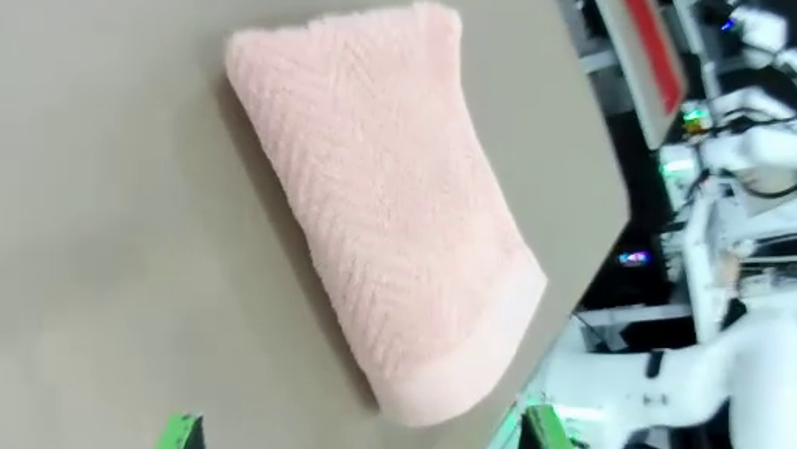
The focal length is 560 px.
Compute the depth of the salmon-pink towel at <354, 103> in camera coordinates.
Maybe 0.312 meters.
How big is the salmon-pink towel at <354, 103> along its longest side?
Around 0.253 meters, longest side.
